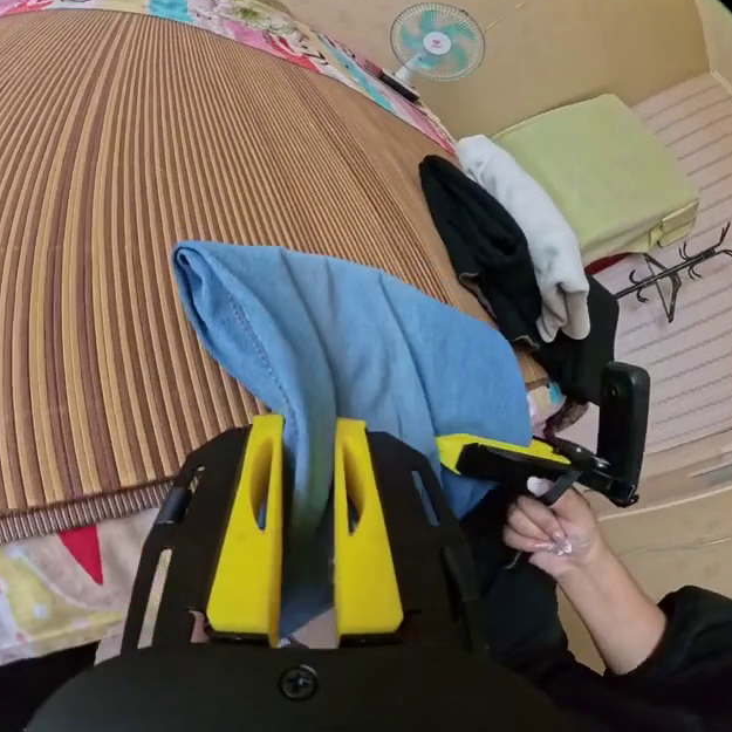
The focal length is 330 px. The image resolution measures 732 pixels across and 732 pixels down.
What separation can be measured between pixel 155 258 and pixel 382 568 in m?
0.184

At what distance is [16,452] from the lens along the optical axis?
0.076 m

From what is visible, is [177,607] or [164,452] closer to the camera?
[177,607]

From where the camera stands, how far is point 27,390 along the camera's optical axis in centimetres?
8.8

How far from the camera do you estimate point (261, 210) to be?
237 millimetres

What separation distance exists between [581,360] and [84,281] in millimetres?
693

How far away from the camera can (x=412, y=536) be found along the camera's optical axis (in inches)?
2.96

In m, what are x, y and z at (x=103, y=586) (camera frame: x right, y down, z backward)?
(-0.103, 0.084, -0.084)

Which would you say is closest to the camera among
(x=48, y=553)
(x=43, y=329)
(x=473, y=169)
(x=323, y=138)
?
(x=48, y=553)

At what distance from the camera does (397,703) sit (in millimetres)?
35

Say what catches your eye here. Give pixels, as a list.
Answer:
- blue jeans [346,333]
- brown striped mat [5,264]

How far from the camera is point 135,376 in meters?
0.124

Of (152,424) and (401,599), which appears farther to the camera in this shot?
(152,424)

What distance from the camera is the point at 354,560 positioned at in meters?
0.067

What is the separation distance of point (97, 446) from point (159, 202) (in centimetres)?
15.8

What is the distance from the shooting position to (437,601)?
0.195 ft

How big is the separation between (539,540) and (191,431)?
269 mm

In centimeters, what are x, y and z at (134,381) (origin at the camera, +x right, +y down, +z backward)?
(-10.1, 0.3, -12.3)
